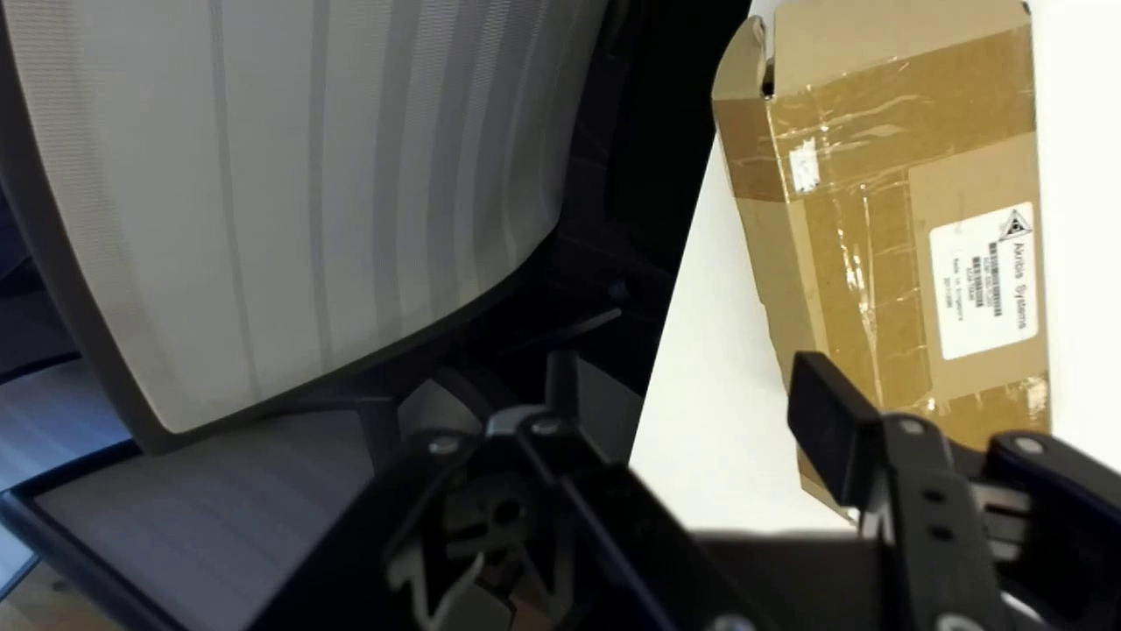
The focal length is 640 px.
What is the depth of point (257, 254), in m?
0.469
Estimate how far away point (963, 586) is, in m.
0.075
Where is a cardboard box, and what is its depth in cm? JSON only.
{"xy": [877, 125], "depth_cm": 30.4}
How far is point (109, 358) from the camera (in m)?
0.426
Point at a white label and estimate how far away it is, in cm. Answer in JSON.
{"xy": [983, 248], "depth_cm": 32.8}
